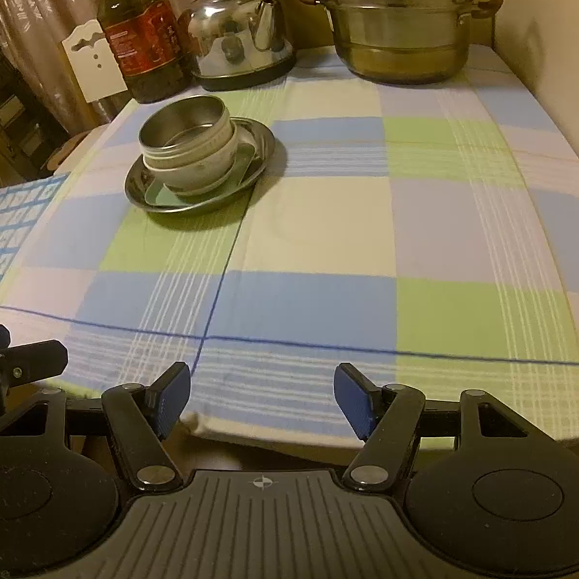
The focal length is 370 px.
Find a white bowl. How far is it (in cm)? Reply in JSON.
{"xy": [196, 175], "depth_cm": 42.0}
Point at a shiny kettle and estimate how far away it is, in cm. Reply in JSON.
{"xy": [239, 46], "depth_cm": 58.3}
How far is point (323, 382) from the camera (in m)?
0.281
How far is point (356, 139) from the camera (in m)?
0.462
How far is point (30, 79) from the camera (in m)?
1.770
